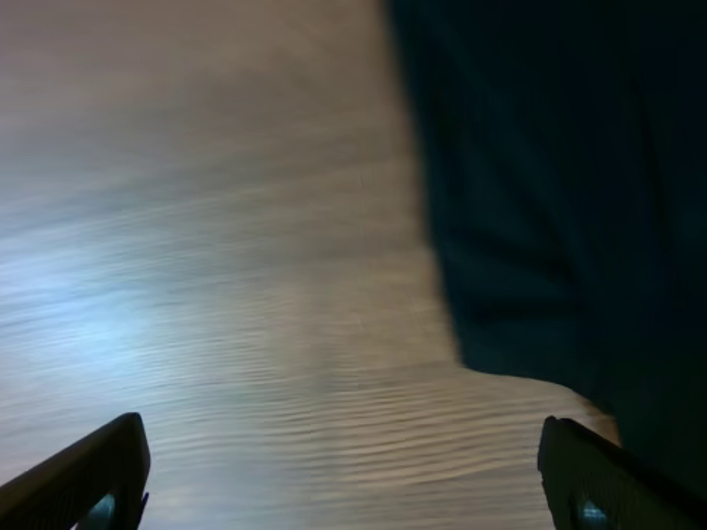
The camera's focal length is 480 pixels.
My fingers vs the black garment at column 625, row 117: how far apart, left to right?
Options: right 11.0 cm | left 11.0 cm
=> right 11.0 cm
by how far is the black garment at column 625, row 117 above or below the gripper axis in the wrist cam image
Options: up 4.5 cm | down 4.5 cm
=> up 4.5 cm
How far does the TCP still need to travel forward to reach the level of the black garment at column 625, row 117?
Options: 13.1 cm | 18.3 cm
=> 13.1 cm
